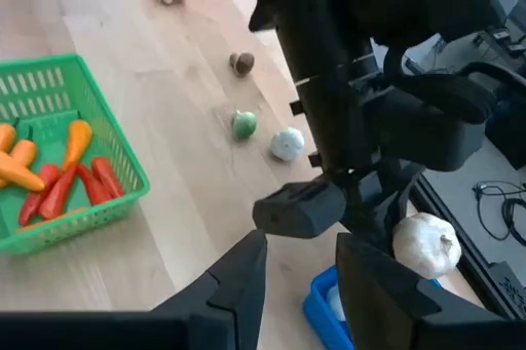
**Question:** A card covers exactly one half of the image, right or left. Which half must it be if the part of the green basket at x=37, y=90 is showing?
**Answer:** Right.

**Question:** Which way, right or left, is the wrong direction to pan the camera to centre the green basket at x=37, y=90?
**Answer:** Right.

